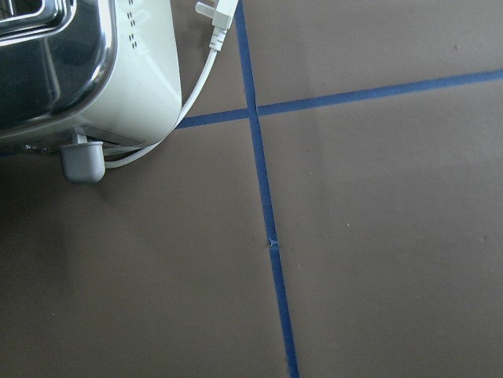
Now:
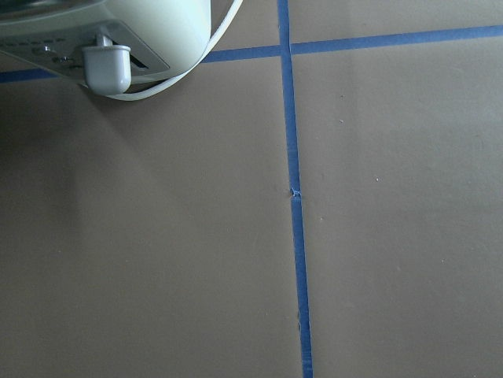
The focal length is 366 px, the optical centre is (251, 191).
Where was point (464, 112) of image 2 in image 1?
[423, 157]
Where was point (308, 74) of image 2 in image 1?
[276, 132]
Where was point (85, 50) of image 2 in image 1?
[62, 147]
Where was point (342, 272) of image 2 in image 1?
[323, 316]
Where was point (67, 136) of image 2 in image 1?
[55, 204]
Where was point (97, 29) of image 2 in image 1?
[72, 129]
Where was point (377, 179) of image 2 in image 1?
[348, 225]
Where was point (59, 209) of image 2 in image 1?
[51, 273]
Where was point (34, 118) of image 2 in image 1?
[24, 190]
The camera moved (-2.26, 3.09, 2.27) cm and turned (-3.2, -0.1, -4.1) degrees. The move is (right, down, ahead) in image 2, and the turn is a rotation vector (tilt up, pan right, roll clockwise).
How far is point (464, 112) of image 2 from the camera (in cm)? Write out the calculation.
Match in image 1: (423, 157)
Lens distortion: small
Without the rotation = (423, 157) rotated by (3.2, 0.1, 4.1) degrees = (428, 149)
Parallax in y = 149 - 112 = 37 px
Pixels from centre = 149 - 191 = -42 px
Depth = (focal length * move down - pixels from centre * move ahead) / parallax = (366 * 3.09 - (-42) * 2.27) / 37 = (1130.94 - (-95.34)) / 37 = 1226.28 / 37 = 33.1 cm
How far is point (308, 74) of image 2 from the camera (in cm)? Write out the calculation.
Match in image 1: (276, 132)
Lens distortion: small
Without the rotation = (276, 132) rotated by (3.2, 0.1, 4.1) degrees = (282, 113)
Parallax in y = 113 - 74 = 39 px
Pixels from centre = 113 - 191 = -78 px
Depth = (focal length * move down - pixels from centre * move ahead) / parallax = (366 * 3.09 - (-78) * 2.27) / 39 = (1130.94 - (-177.06)) / 39 = 1308 / 39 = 33.5 cm
